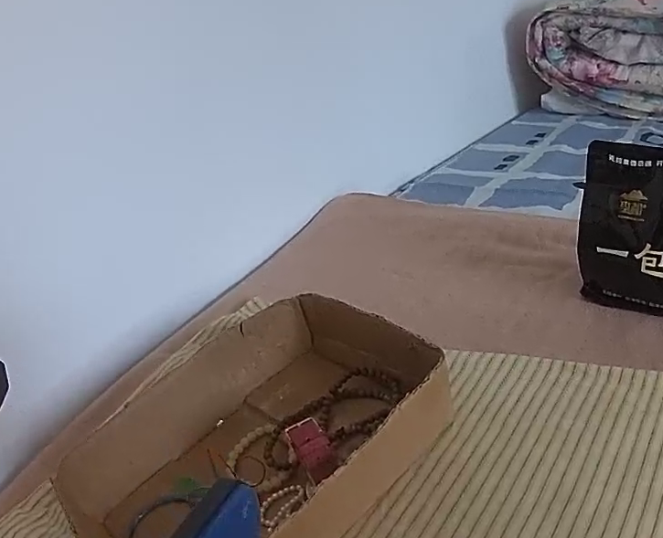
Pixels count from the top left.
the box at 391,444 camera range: 13.2 inches.
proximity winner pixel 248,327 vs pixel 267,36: Pixel 248,327.
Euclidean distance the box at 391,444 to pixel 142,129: 16.4 inches.
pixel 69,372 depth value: 20.8 inches.
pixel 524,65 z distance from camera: 48.3 inches.
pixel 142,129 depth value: 22.1 inches.
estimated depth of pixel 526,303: 19.9 inches.
